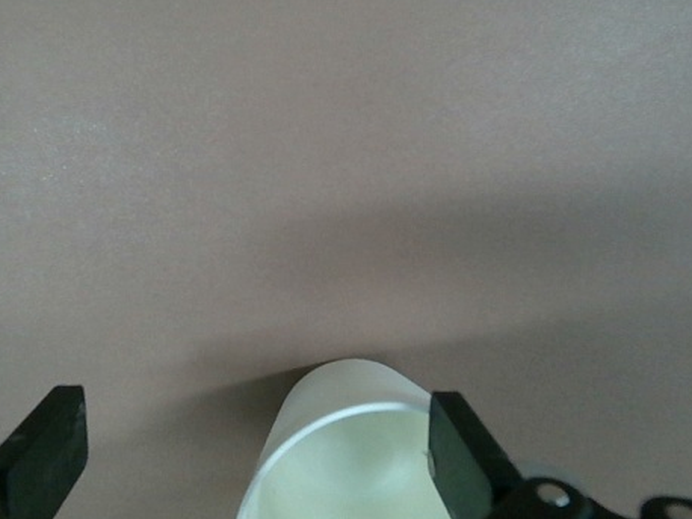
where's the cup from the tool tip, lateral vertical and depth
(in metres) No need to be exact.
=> I'd say 0.03 m right, 0.05 m down and 0.05 m forward.
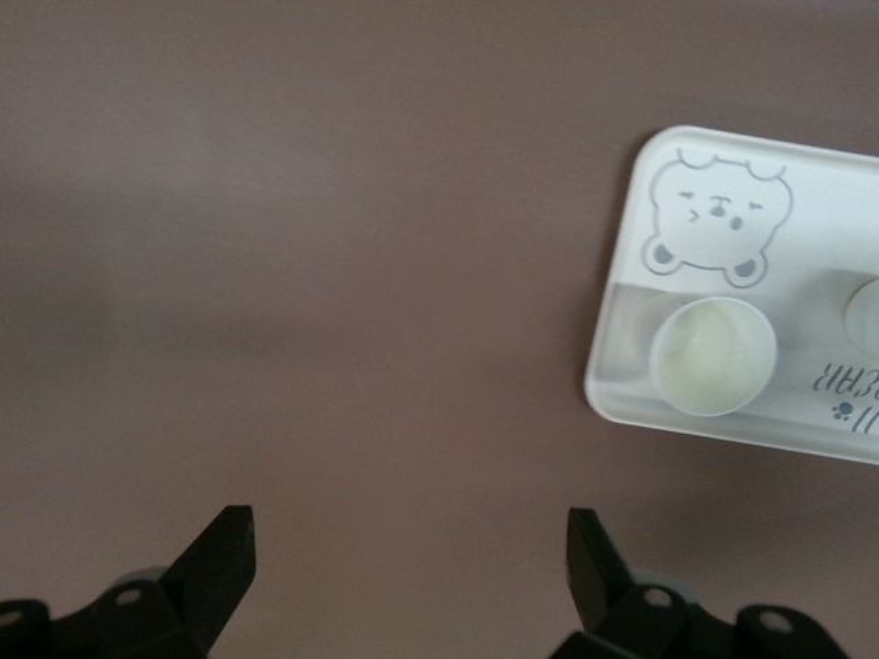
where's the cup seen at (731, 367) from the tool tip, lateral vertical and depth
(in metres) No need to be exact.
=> I'd say 0.19 m right, 0.03 m up and 0.16 m forward.
